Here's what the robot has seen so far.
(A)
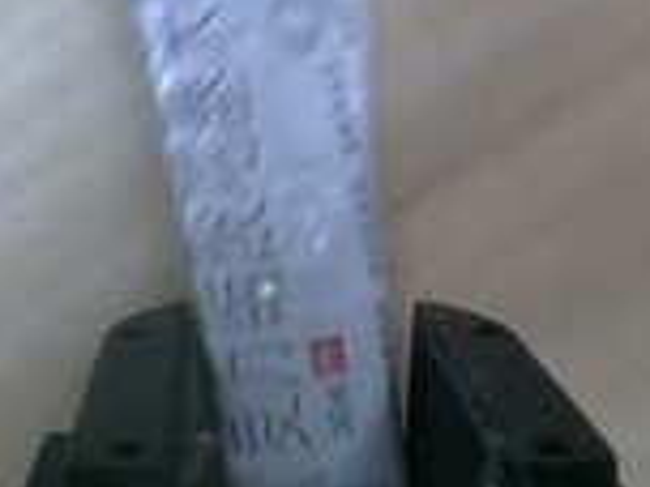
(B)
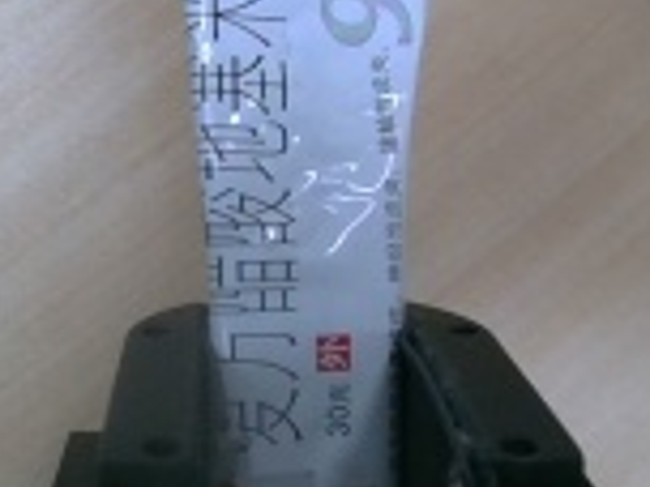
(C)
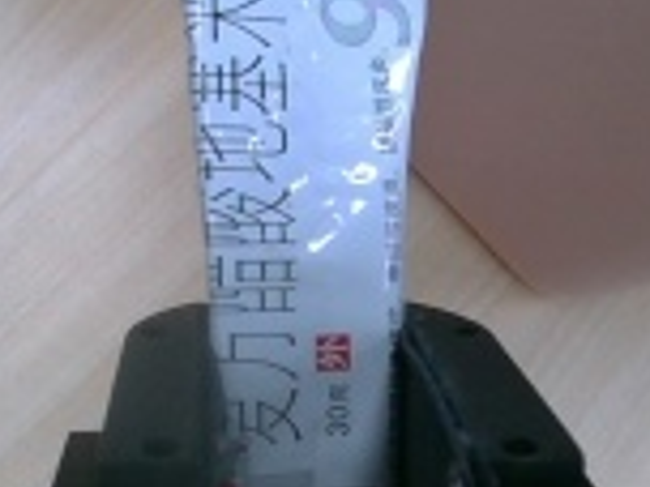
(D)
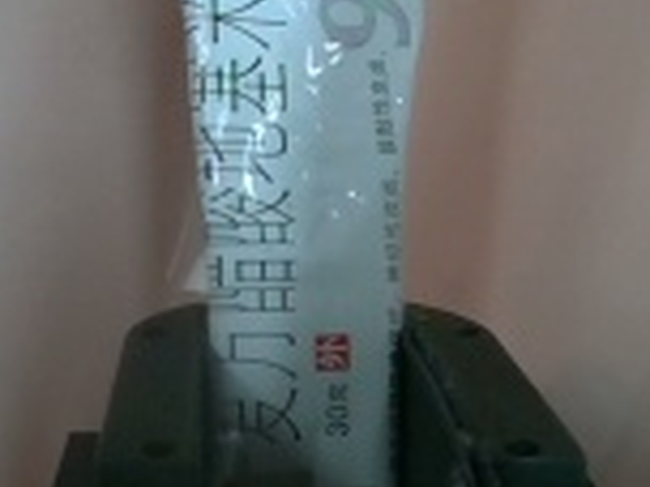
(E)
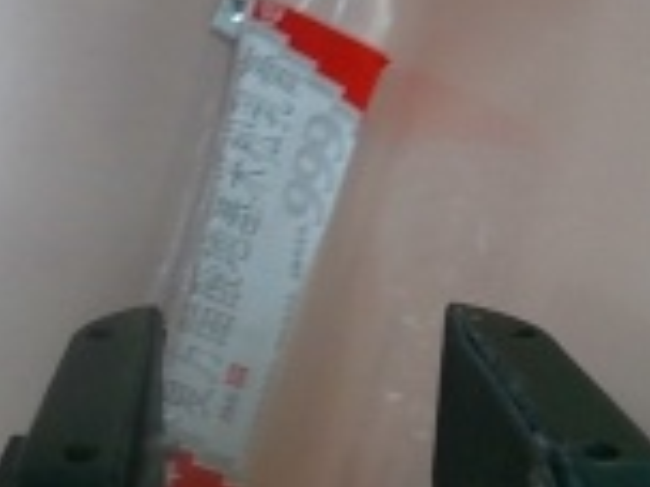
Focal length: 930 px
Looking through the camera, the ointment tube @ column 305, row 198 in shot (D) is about 9 cm away.
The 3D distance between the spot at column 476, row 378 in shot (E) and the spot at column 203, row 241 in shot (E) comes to 9 cm.
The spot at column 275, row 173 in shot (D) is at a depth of 9 cm.
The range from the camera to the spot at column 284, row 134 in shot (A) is 9 cm.
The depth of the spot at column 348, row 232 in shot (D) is 9 cm.
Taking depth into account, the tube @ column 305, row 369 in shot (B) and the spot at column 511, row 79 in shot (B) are 8 cm apart.
